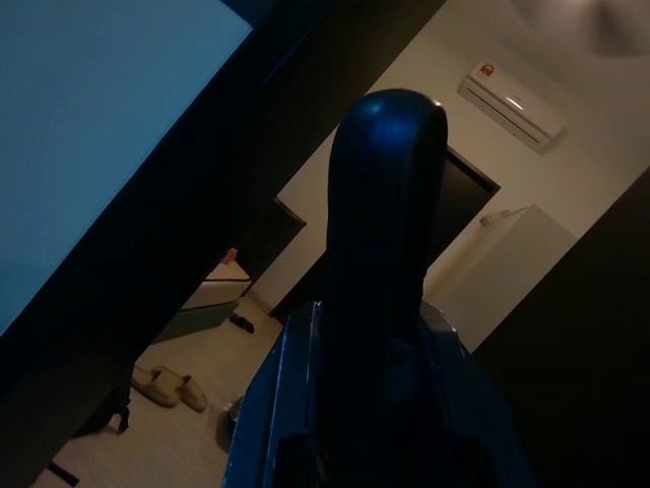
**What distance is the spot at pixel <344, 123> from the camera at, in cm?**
Depth: 6.7 centimeters.

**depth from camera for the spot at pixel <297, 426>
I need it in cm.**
The camera is 6.2 centimeters from the spot at pixel <297, 426>.

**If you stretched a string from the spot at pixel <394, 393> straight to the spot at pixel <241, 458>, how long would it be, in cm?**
My estimate is 2.7 centimeters.

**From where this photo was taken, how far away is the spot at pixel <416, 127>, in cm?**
Its depth is about 6.5 centimeters.

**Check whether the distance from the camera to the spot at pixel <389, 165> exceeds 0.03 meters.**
yes

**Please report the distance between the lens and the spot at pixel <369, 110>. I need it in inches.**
2.6 inches.

